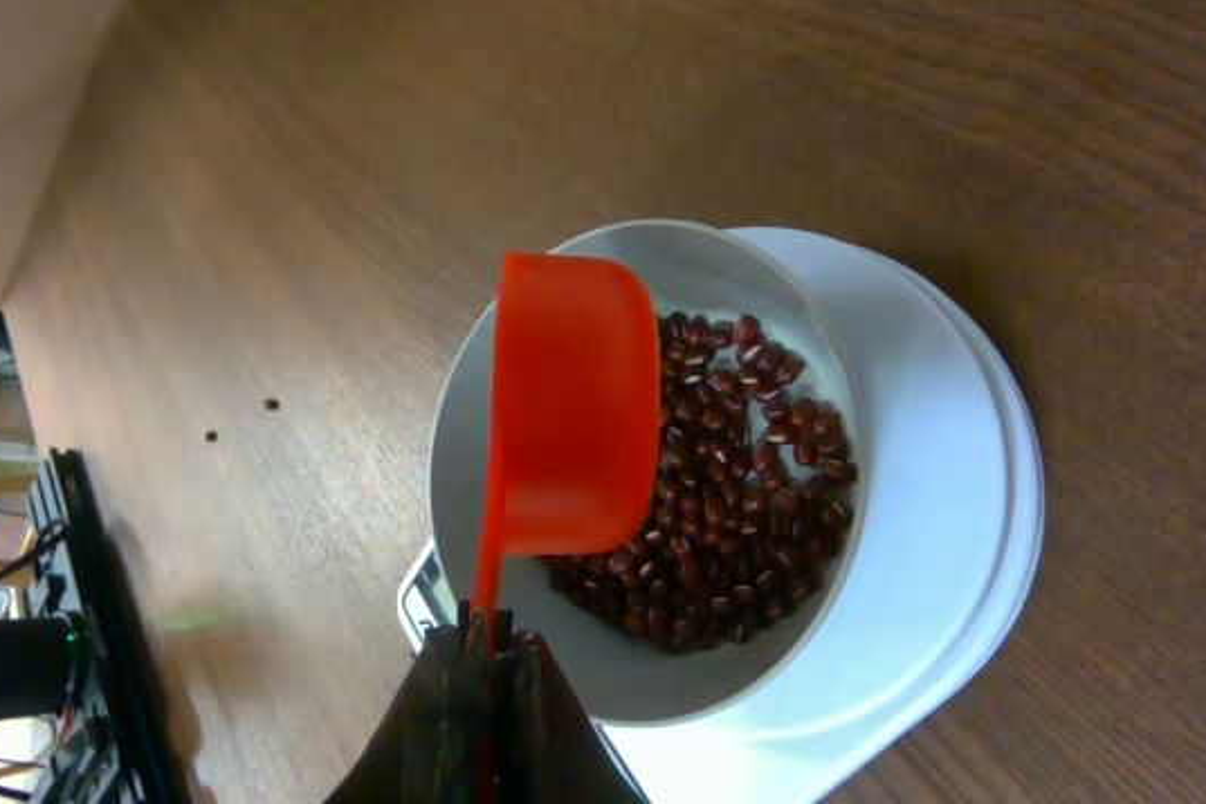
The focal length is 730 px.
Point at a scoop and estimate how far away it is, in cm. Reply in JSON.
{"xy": [578, 333], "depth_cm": 11.2}
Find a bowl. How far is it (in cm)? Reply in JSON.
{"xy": [713, 277], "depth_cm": 19.1}
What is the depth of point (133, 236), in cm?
62.2
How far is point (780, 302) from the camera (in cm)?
17.6
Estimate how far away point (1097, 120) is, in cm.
19.6
